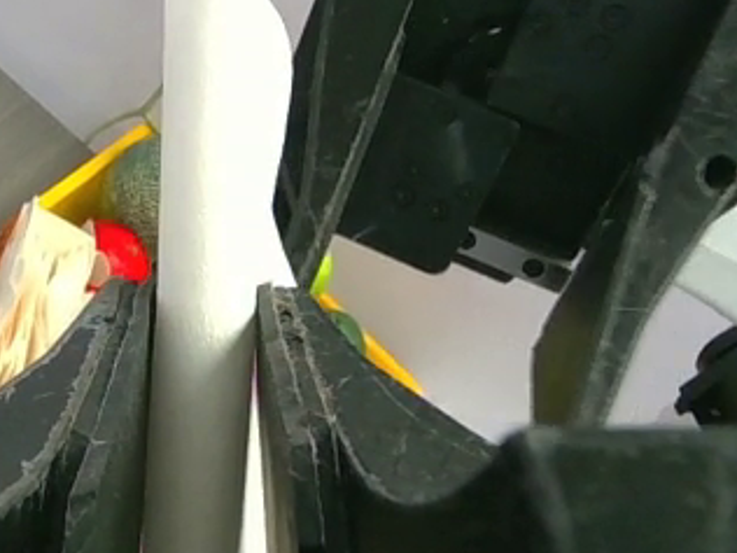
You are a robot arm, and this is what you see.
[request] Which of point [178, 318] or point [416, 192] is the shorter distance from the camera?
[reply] Point [178, 318].
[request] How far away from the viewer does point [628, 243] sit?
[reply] 20.3 cm.
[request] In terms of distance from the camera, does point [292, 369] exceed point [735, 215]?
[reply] No.
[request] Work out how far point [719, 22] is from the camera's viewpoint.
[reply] 20.8 cm.
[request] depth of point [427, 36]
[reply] 23.2 cm.
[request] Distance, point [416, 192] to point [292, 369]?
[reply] 14.6 cm.
